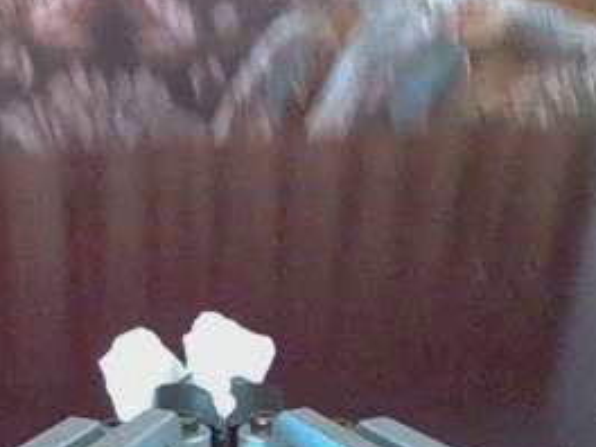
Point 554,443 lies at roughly 10.7 inches from the camera.
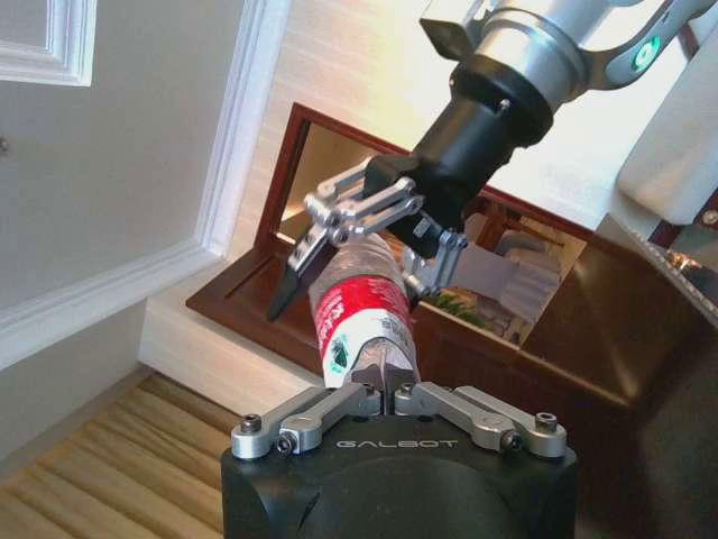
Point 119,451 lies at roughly 95.7 inches from the camera.
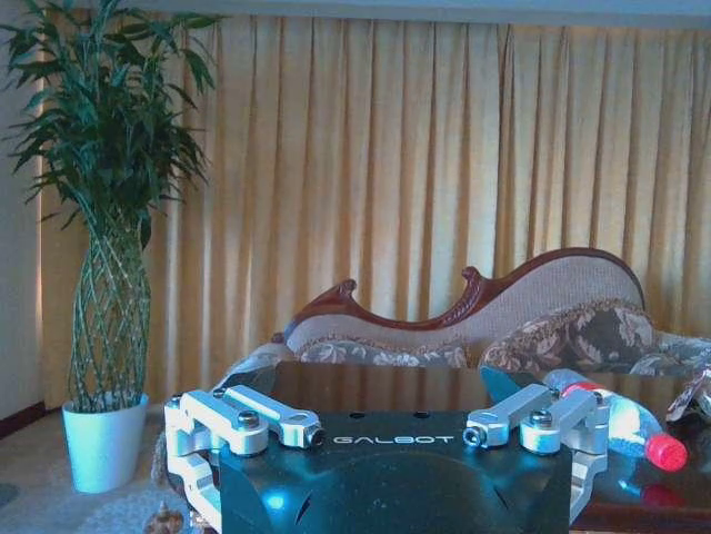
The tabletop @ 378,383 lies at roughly 28.8 inches from the camera.
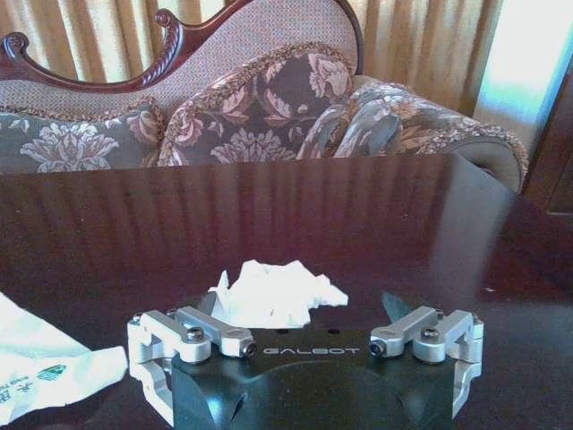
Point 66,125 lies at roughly 49.7 inches from the camera.
